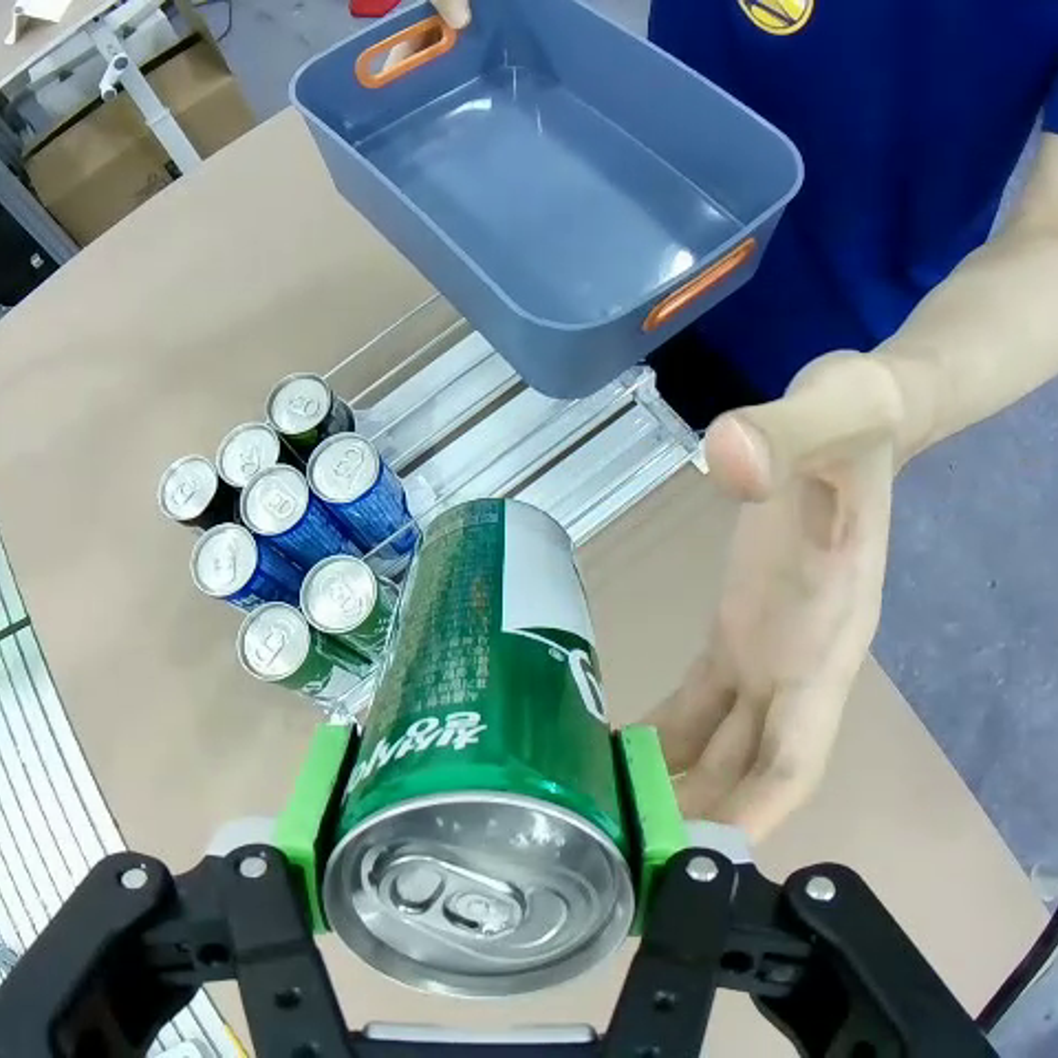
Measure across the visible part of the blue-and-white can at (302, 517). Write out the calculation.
True size ≈ 4.4 cm
Edges: (269, 541), (321, 504)
Apparent size = √((321 - 269)² + (541 - 504)²) = 64 px
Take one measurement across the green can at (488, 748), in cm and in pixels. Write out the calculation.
True size ≈ 4.4 cm
Edges: (360, 748), (611, 748)
Apparent size = 611 - 360 = 251 px
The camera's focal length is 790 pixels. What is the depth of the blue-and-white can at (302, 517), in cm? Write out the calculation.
Depth = focal length × true size / apparent size = 790 × 4.4 / 64 = 54.3 cm
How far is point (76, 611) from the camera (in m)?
0.704
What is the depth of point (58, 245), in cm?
169.9
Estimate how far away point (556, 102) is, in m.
0.494
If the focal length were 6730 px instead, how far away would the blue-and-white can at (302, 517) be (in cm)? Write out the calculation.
Depth = focal length × true size / apparent size = 6730 × 4.4 / 64 = 462.7 cm
